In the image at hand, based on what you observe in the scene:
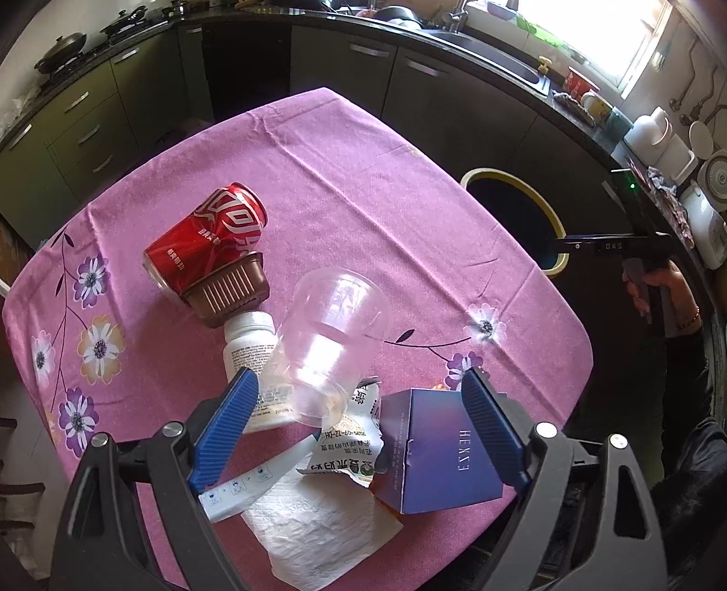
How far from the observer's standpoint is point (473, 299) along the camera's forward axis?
0.278 meters

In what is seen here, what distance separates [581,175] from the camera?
527 mm

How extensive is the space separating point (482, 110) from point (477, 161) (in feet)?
0.533

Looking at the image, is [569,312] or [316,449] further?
[569,312]

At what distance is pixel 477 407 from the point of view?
0.098 m

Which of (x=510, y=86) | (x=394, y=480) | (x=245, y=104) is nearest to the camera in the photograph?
(x=394, y=480)

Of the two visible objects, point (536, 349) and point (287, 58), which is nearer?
point (536, 349)

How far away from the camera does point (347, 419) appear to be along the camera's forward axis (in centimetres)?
17.6

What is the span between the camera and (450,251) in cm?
29.9

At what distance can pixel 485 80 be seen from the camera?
505 millimetres

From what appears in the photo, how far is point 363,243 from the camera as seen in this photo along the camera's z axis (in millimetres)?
284

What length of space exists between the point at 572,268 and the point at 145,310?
103.8 cm

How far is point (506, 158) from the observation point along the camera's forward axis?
2.118ft

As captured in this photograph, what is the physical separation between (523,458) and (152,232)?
0.356 metres

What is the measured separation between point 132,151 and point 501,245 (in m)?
1.809

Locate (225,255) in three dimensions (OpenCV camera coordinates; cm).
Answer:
(-11.1, -3.3, 21.1)

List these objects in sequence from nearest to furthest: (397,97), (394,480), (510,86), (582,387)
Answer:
1. (394,480)
2. (582,387)
3. (510,86)
4. (397,97)

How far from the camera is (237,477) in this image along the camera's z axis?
0.524ft

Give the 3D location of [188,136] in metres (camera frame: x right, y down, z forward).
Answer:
(-1.018, -0.932, 1.255)

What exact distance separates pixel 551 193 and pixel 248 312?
0.797 meters

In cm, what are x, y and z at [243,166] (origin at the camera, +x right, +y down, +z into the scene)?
(-14.8, -15.9, 30.6)

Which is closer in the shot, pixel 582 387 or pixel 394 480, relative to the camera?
pixel 394 480

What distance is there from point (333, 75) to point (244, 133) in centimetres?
63.8
